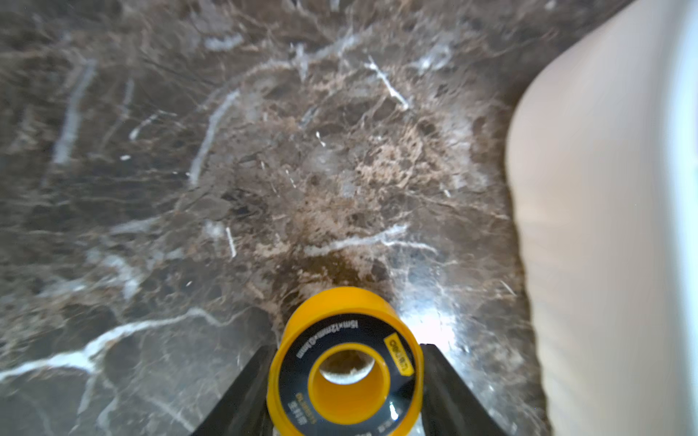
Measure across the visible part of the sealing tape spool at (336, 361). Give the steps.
Actual size ~ 5.1 cm
Opposite edges: (272, 361), (423, 361)
Size in the image = 423 - 272 = 151 px
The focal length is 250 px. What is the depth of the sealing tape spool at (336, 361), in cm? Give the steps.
Depth = focal length * actual size / size in the image = 250 * 5.1 / 151 = 8.4 cm
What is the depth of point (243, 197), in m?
0.106
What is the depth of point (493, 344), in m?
0.119
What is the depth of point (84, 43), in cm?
9.7
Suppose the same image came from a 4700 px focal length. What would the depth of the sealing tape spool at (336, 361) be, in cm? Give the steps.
Depth = focal length * actual size / size in the image = 4700 * 5.1 / 151 = 158.7 cm
